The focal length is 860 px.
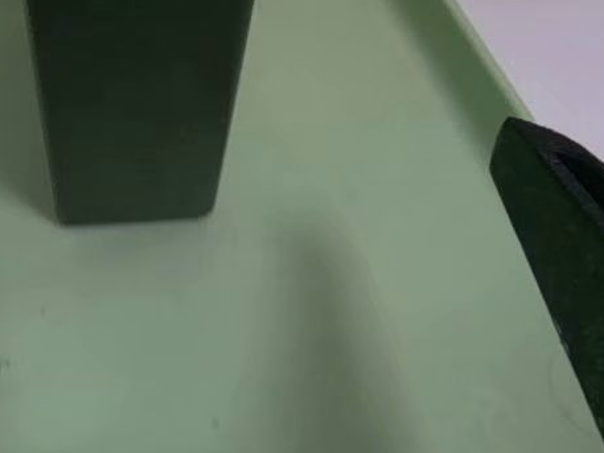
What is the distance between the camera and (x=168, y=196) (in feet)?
0.541

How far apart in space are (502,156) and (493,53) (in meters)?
0.093

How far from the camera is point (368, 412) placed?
0.537 ft

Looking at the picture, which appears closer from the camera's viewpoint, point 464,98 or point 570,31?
point 464,98

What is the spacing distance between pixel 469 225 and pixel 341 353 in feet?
0.133

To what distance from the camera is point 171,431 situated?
0.506 feet

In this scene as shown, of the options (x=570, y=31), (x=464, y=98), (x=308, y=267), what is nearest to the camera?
(x=308, y=267)

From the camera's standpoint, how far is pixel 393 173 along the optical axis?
0.623 ft

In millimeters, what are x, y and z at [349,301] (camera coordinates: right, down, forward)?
(8, 14, 173)

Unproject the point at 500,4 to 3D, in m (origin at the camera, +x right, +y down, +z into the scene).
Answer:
(0.048, -0.055, 0.224)

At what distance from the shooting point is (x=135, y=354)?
16.0 centimetres

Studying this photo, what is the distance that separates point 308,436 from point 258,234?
0.041 meters

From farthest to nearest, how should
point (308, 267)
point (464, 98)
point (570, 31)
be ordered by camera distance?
point (570, 31) → point (464, 98) → point (308, 267)

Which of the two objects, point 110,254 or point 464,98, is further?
point 464,98

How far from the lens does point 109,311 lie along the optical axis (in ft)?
0.533

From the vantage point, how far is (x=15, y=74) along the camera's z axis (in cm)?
18.4

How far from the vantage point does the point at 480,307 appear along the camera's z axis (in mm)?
178

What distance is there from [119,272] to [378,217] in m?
0.055

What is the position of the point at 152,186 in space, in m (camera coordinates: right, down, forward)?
(-0.029, -0.007, 0.161)

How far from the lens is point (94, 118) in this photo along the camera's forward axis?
13.8 centimetres

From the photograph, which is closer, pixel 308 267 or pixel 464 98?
pixel 308 267

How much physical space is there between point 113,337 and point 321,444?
0.042 meters

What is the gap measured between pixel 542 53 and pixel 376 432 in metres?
0.106
